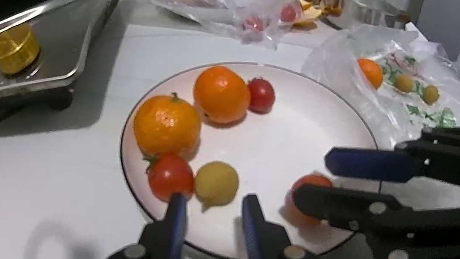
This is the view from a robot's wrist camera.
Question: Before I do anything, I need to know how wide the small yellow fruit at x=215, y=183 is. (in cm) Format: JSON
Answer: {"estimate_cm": 2.6}

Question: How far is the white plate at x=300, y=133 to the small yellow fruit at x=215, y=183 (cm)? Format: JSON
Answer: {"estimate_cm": 9.8}

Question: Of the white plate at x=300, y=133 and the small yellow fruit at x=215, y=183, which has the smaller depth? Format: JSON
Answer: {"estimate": "small yellow fruit"}

